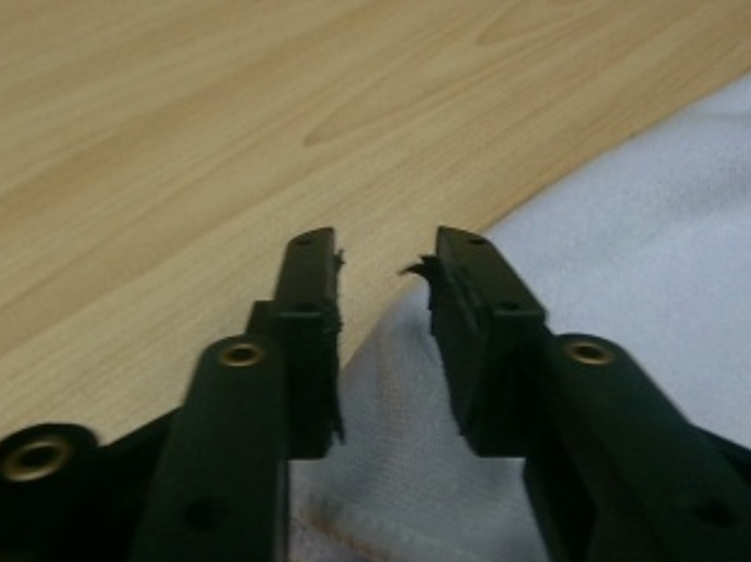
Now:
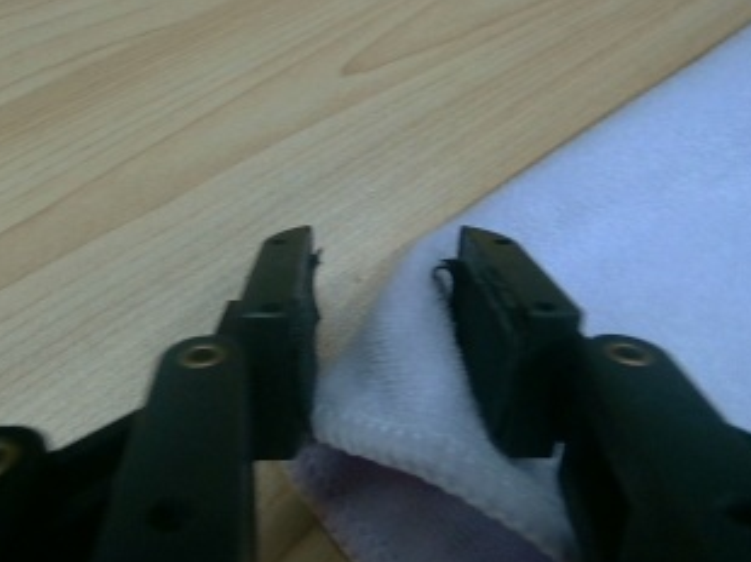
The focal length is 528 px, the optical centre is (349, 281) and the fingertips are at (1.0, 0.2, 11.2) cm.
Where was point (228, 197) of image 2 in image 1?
[205, 259]
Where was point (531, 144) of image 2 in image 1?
[473, 198]
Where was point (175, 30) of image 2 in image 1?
[159, 114]
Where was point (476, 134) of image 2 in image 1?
[423, 192]
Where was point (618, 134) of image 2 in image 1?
[570, 194]
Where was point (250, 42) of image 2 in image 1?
[224, 121]
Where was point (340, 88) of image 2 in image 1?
[302, 157]
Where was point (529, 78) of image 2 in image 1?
[472, 138]
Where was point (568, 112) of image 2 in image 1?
[507, 167]
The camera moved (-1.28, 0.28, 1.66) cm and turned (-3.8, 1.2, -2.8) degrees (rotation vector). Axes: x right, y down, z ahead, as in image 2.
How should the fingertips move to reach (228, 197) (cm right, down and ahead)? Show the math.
In image 1: (205, 259)
Lens distortion: small
Without the rotation = (205, 259) rotated by (3.8, -1.2, 2.8) degrees = (194, 216)
Shift in x = 194 - 228 = -34 px
Pixels from centre = 194 - 349 = -155 px
Depth = (focal length × move right - pixels from centre × move ahead) / shift = (528 × (-1.28) - (-155) × 1.66) / (-34) = (-675.84 - (-257.3)) / (-34) = -418.54 / (-34) = 12.3 cm
Right of the camera = (x - centre x) × depth / focal length = (228 - 349) × 12.3 / 528 = -2.8 cm
Down from the camera = (y - centre y) × depth / focal length = (197 - 281) × 12.3 / 528 = -2.0 cm
From the fingertips = (right, down, depth) - fingertips = (-2.8, -2.0, 12.3) - (1.0, 0.2, 11.2) = (-3.8, -2.2, 1.1) cm
Between the fingers? no
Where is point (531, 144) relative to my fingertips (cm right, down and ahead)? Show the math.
In image 1: (473, 198)
Lens distortion: small
Without the rotation = (473, 198) rotated by (3.8, -1.2, 2.8) degrees = (468, 168)
Shift in x = 468 - 531 = -63 px
Pixels from centre = 468 - 349 = 119 px
Depth = (focal length × move right - pixels from centre × move ahead) / shift = (528 × (-1.28) - 119 × 1.66) / (-63) = (-675.84 - 197.54) / (-63) = -873.38 / (-63) = 13.9 cm
Right of the camera = (x - centre x) × depth / focal length = (531 - 349) × 13.9 / 528 = 4.8 cm
Down from the camera = (y - centre y) × depth / focal length = (144 - 281) × 13.9 / 528 = -3.6 cm
From the fingertips = (right, down, depth) - fingertips = (4.8, -3.6, 13.9) - (1.0, 0.2, 11.2) = (3.8, -3.8, 2.7) cm
Between the fingers? no
